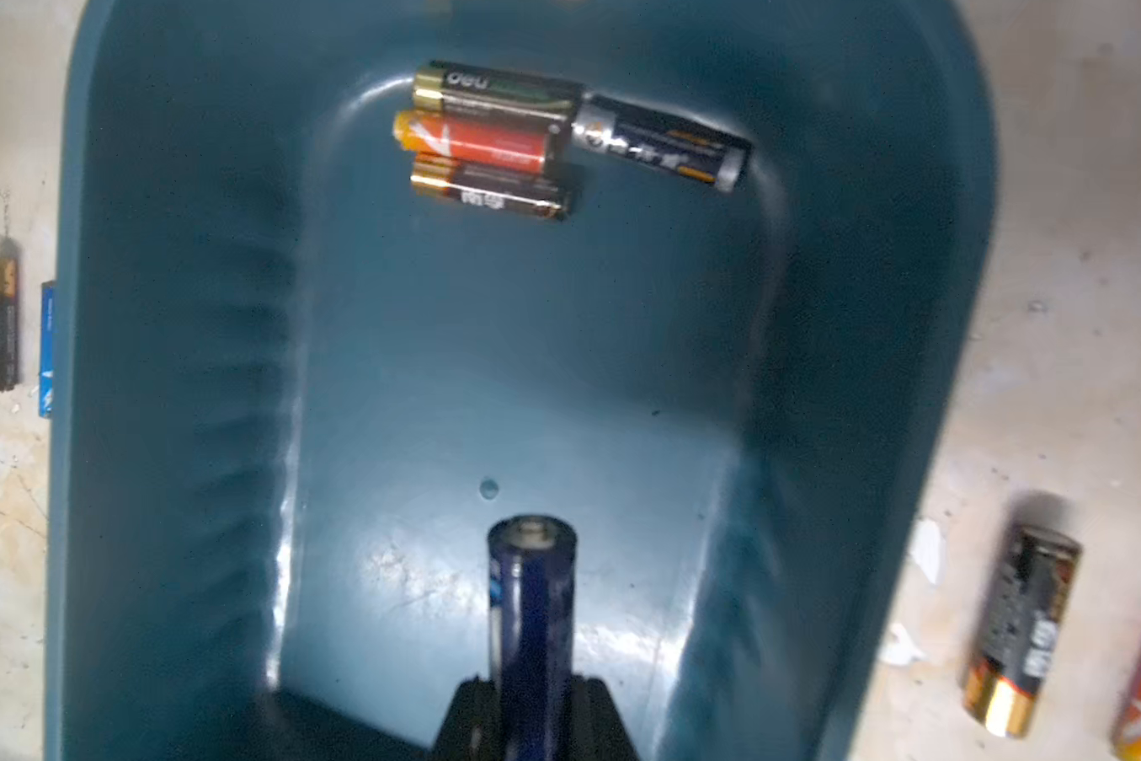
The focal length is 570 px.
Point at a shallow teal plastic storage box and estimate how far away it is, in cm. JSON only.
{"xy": [335, 349], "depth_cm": 17.1}
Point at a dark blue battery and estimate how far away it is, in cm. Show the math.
Location: (531, 542)
Opposite edges: (493, 681), (567, 681)
Size in the image = 567 - 493 = 74 px
Actual size ≈ 1.1 cm
Distance from the camera = focal length · actual size / size in the image = 570 · 1.1 / 74 = 8.5 cm
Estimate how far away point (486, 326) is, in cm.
16.3
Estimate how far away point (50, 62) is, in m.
0.181
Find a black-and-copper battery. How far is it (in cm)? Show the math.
Location: (1037, 570)
Opposite edges: (991, 732), (1047, 529)
Size in the image = √((1047 - 991)² + (732 - 529)²) = 211 px
Actual size ≈ 5.1 cm
Distance from the camera = focal length · actual size / size in the image = 570 · 5.1 / 211 = 13.8 cm
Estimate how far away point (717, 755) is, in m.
0.146
